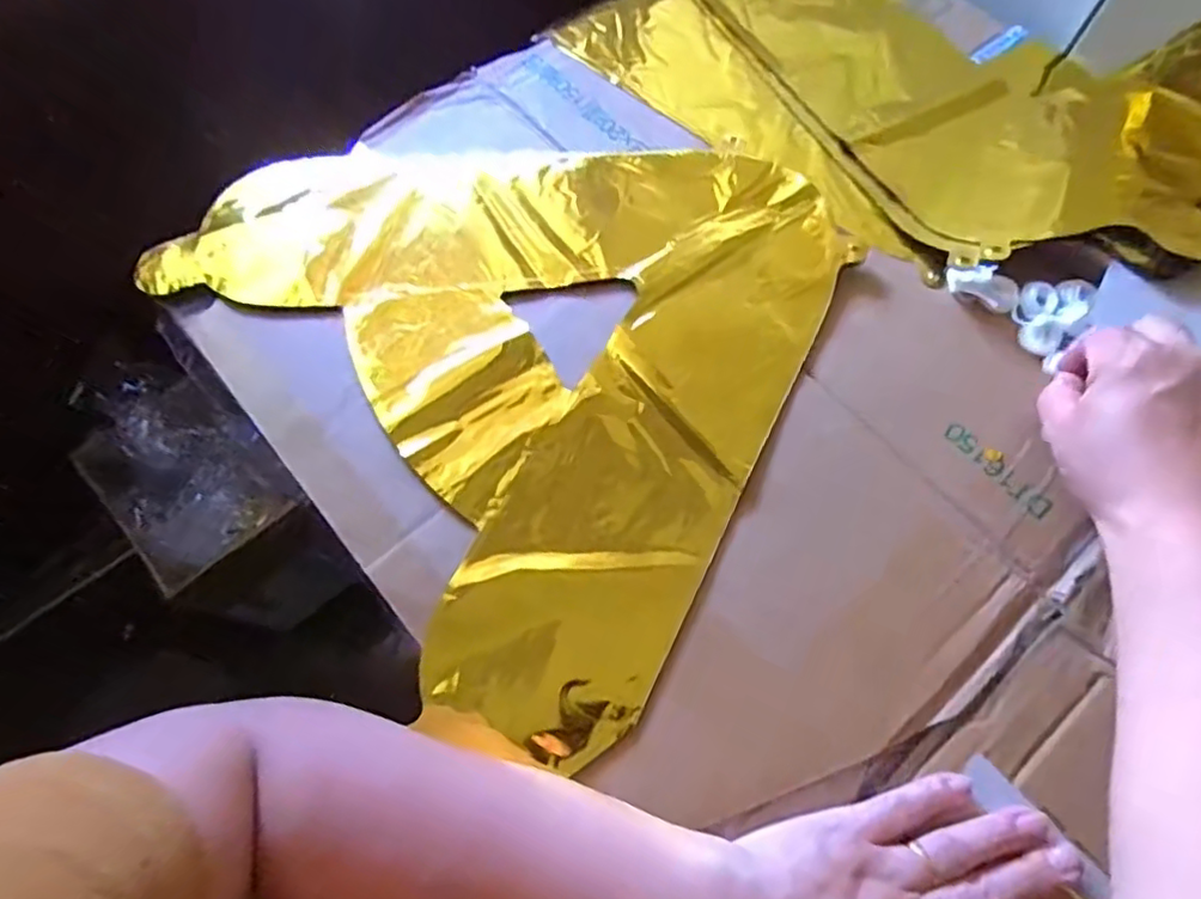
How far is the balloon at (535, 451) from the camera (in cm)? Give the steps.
Edges: (141, 256), (860, 256)
Real size: about 41.1 cm
Size in pixels = 860 - 141 = 719 px
Focal length: about 690 px
Distance = focal length * real size / size in pixels = 690 * 41.1 / 719 = 39.4 cm
